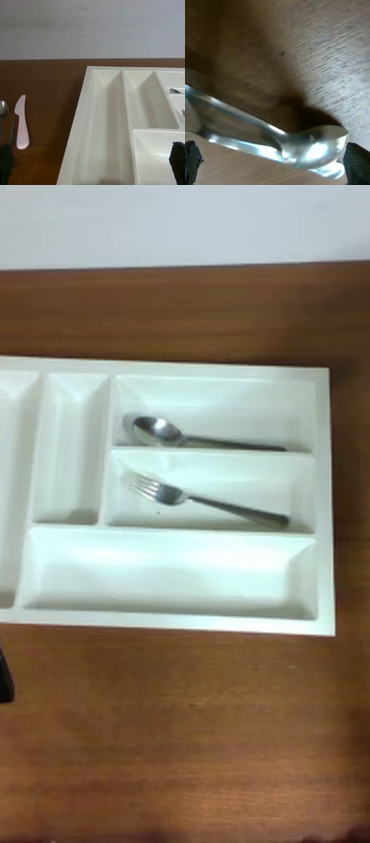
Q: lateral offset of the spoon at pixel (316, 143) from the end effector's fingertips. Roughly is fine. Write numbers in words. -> right three centimetres
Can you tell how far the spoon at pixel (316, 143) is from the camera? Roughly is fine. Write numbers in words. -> eleven centimetres
